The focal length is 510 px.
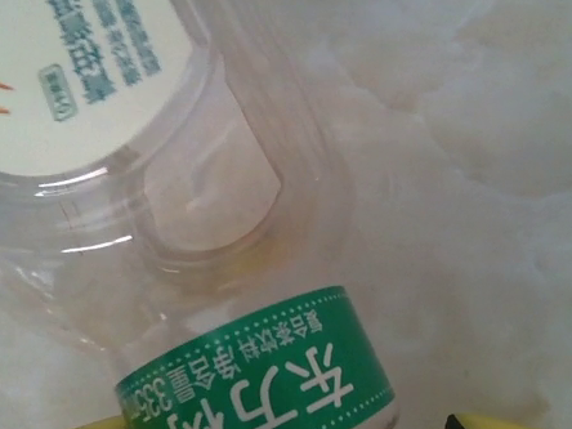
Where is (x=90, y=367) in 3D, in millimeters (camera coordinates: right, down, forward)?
(-47, 37, 119)

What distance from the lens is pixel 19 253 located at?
130 mm

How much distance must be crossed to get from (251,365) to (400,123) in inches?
2.80

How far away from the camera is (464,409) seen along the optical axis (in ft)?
0.332

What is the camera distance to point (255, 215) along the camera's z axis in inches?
4.76

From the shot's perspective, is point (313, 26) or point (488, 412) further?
point (313, 26)

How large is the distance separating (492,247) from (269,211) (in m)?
0.051

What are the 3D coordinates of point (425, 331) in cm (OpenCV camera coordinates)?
(3.0, 2.5, 10.6)

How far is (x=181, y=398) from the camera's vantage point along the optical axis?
0.237 feet

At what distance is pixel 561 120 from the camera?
0.112 m

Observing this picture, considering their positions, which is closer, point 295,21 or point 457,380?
point 457,380

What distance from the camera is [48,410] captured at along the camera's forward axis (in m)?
0.119

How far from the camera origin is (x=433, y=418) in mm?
102

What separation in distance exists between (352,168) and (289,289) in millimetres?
32

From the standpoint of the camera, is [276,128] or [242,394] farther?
[276,128]

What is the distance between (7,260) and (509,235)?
0.400 ft

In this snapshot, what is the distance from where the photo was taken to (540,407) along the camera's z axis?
9.8 centimetres
